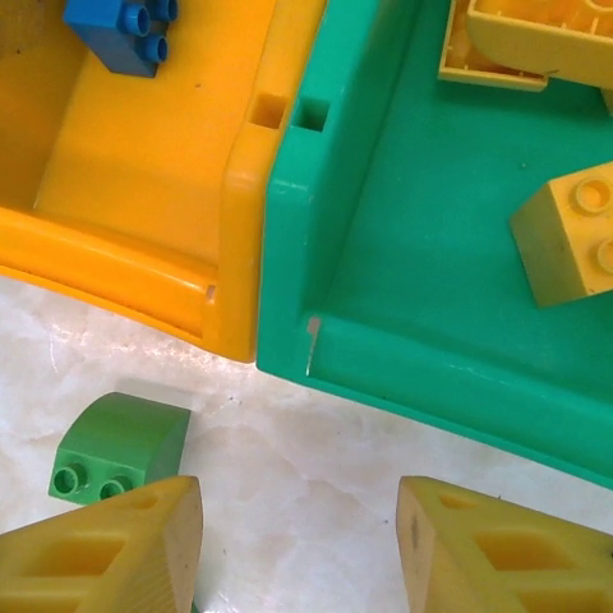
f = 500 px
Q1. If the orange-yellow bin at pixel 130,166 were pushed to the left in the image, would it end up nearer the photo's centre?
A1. no

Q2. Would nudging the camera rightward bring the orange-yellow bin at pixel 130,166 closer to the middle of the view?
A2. no

